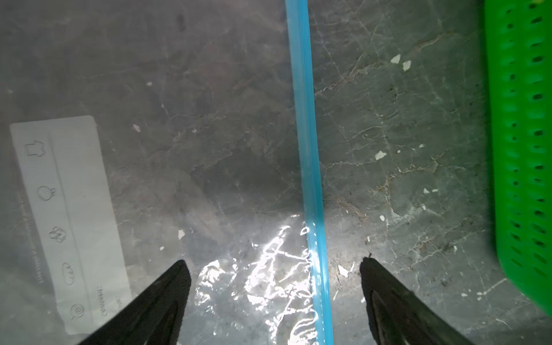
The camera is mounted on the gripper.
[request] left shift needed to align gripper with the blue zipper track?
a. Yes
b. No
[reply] b.
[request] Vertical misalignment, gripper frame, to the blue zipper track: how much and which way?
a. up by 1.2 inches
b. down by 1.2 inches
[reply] a.
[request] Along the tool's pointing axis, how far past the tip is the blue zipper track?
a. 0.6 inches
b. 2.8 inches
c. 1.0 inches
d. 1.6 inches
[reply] d.
